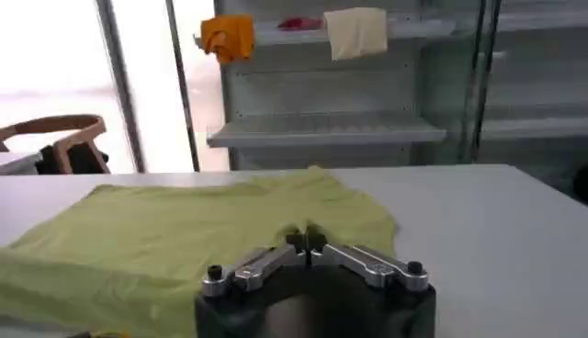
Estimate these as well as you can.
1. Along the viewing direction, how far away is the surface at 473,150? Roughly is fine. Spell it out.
one hundred two centimetres
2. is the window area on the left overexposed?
Yes, the left side is blown out to near white.
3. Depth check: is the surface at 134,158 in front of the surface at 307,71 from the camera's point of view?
no
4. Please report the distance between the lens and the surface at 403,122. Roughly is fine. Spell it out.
one hundred twenty-four centimetres
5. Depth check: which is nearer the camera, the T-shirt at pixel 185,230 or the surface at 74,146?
the T-shirt at pixel 185,230
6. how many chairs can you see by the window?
There is one chair, partly in view at the left.
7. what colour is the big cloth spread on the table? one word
Green
